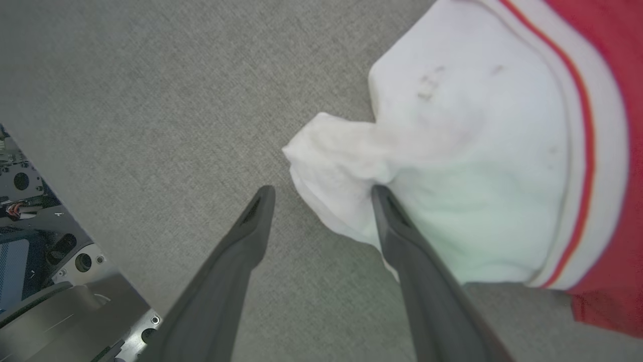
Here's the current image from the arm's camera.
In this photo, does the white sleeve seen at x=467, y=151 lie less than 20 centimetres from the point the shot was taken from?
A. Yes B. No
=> A
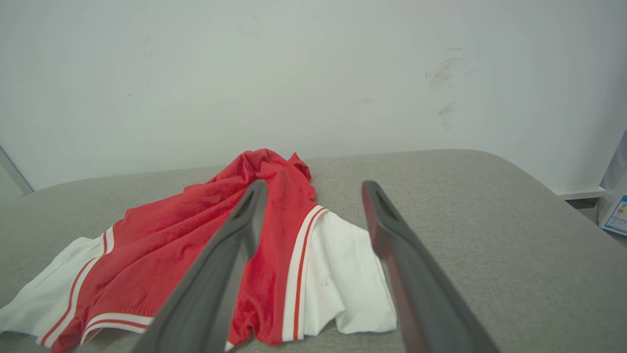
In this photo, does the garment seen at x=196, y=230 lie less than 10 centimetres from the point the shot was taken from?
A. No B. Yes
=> A
